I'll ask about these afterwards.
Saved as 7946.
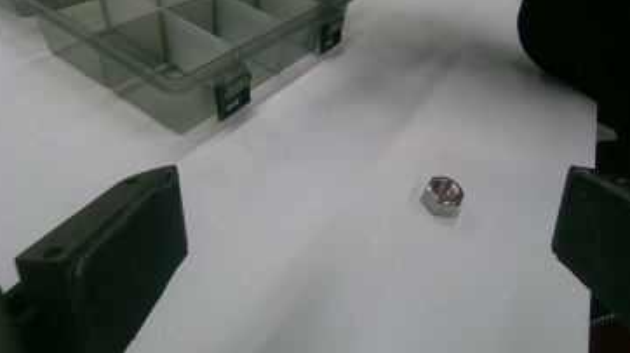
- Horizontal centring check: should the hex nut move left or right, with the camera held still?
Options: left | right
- left
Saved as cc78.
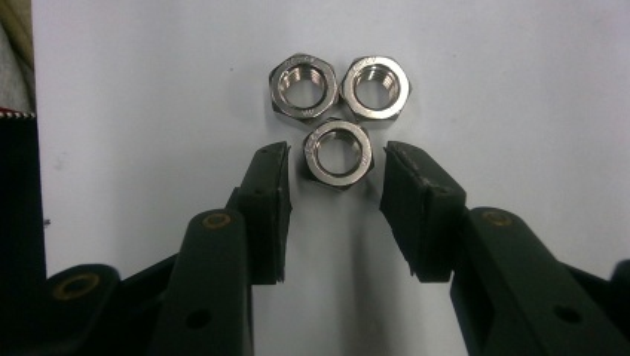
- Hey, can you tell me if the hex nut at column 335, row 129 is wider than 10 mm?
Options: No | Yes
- Yes
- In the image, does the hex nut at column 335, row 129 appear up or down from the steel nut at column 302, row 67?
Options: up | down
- down
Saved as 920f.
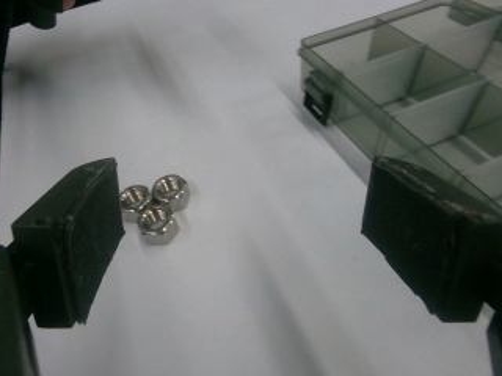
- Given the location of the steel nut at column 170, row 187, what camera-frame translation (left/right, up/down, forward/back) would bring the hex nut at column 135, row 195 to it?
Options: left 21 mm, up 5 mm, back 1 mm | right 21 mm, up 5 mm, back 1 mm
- right 21 mm, up 5 mm, back 1 mm
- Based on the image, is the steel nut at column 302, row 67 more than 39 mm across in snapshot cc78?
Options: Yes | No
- No
